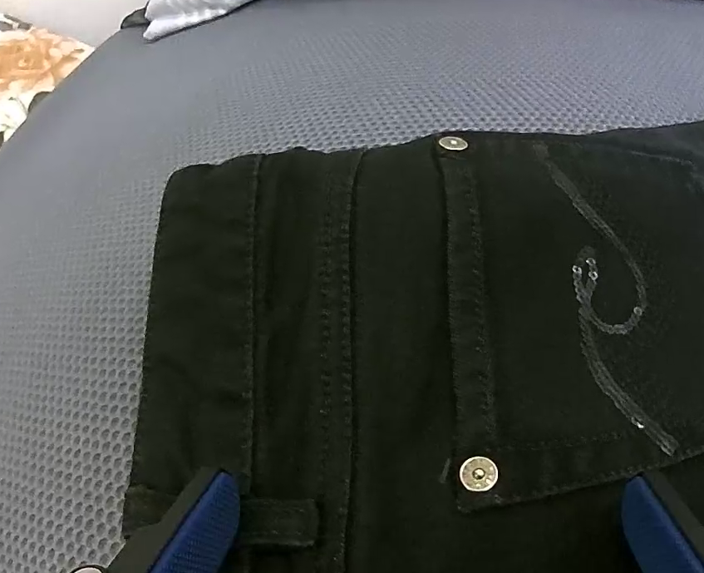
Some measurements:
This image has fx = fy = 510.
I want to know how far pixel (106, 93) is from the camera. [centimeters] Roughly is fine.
41
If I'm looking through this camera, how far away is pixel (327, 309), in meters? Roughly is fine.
0.14
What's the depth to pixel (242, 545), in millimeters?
112
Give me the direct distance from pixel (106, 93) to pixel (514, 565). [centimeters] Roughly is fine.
47
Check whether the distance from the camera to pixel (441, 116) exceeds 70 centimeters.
nope
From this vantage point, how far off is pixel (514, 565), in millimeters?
105
